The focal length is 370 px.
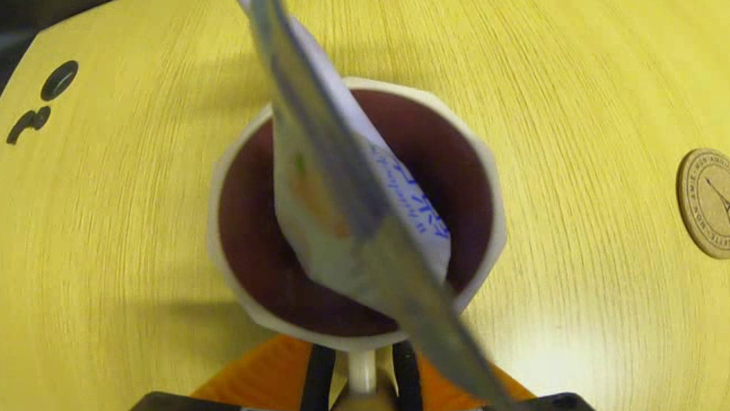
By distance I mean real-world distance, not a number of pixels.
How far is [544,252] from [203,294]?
18.9 cm

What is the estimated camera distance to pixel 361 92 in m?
0.104

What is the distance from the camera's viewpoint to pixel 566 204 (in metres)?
0.185

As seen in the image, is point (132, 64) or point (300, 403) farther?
point (132, 64)

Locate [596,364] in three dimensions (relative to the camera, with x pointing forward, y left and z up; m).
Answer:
(0.155, -0.128, -0.107)

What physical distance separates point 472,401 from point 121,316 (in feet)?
0.683

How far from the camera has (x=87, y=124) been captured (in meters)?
0.231

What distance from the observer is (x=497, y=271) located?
178mm

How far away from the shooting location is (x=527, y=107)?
0.672 feet

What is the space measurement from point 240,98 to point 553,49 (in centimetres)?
23.1

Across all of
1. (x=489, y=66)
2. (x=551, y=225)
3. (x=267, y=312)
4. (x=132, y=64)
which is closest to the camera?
(x=267, y=312)

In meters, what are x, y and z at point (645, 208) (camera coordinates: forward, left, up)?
(0.178, -0.176, -0.009)

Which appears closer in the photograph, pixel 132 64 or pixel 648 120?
pixel 648 120

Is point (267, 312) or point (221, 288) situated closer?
point (267, 312)

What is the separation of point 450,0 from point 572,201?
19.8cm

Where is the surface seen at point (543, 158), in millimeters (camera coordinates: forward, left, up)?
(194, -106, 29)

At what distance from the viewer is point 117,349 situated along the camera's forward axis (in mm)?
175

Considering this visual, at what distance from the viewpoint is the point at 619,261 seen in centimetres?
17.1

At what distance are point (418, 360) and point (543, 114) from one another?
0.182 metres

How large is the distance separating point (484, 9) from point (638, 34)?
5.99 inches

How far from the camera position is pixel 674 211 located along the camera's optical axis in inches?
6.85

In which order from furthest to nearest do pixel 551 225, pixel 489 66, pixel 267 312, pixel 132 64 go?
pixel 132 64, pixel 489 66, pixel 551 225, pixel 267 312

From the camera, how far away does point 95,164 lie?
0.715 feet
